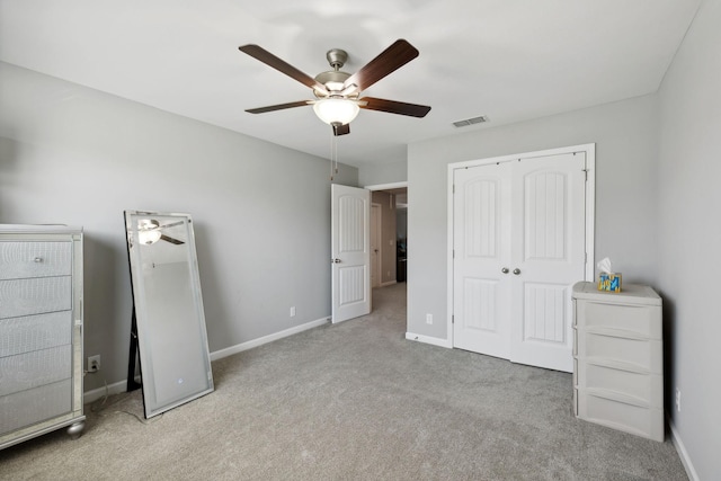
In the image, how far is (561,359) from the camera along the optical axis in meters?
3.06

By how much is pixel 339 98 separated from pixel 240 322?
2.76 m

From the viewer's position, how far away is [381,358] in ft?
11.2

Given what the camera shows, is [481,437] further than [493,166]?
No

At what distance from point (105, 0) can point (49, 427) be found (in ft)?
8.11

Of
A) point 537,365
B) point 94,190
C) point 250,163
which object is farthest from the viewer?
point 250,163

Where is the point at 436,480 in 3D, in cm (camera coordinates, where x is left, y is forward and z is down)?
(-40, 171, 128)

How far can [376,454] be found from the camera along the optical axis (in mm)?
1919

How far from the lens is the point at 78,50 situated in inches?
80.7

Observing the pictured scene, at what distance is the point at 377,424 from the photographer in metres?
2.23

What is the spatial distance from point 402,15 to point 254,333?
3.44m

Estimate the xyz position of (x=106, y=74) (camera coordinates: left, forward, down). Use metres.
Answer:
(1.86, 2.34, -1.21)

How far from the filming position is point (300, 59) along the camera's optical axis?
2137 millimetres

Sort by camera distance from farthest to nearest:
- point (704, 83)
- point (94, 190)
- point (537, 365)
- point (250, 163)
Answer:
point (250, 163) > point (537, 365) > point (94, 190) > point (704, 83)

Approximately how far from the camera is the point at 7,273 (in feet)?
6.17

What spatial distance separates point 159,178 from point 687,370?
4124mm

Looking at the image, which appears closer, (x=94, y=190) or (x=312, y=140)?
(x=94, y=190)

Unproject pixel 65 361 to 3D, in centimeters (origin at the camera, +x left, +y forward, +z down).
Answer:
(189, 206, 78)

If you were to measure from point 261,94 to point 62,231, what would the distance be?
1.69 metres

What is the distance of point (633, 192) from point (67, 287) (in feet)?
14.3

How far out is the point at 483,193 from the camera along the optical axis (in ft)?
11.4

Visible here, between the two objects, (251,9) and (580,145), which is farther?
(580,145)

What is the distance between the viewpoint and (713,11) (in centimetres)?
150
